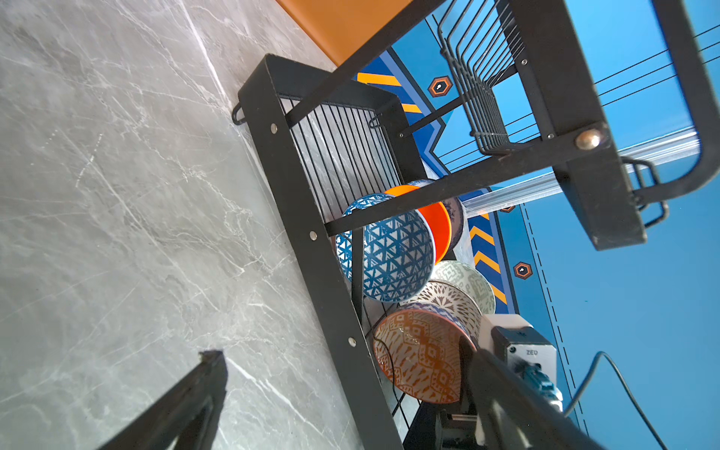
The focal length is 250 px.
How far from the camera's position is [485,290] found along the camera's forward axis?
38.0cm

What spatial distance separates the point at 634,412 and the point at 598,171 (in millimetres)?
708

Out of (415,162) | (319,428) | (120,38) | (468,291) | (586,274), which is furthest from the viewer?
(586,274)

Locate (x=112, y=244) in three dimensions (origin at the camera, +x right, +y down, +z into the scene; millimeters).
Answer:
(-159, 15, 168)

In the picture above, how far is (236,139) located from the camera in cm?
25.8

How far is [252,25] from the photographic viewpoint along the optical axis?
0.32 meters

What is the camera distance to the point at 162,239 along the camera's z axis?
19.0cm

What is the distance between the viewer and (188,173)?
8.49 inches

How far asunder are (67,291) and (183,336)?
0.07 meters

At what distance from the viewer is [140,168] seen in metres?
0.19

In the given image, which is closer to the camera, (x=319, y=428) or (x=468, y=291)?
(x=319, y=428)

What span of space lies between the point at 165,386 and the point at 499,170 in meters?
0.25

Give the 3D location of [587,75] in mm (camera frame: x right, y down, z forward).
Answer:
(105, -60, 112)

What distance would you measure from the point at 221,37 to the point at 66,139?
7.16 inches

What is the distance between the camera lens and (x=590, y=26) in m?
0.41

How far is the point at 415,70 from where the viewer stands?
48.2 cm

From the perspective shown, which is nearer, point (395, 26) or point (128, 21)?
point (395, 26)

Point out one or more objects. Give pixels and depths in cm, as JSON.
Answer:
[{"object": "dish rack", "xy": [300, 203], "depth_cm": 22.5}]
